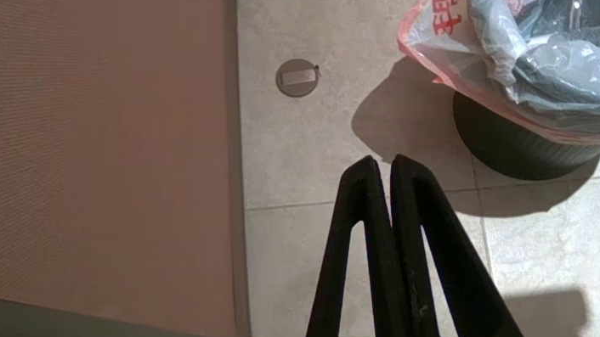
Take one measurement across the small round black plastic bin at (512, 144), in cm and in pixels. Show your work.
Real size: about 16.0 cm
Endpoints: (455, 124), (577, 168)
Size in pixels = sqrt((577 - 455)^2 + (168 - 124)^2) = 130 px
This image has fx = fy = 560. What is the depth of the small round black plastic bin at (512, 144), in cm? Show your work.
Distance from the camera = focal length * real size / size in pixels = 560 * 16.0 / 130 = 68.9 cm
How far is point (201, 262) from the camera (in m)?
0.49
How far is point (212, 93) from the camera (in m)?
0.61
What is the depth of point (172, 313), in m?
0.40
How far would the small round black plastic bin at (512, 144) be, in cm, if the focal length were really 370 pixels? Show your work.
Distance from the camera = focal length * real size / size in pixels = 370 * 16.0 / 130 = 45.5 cm
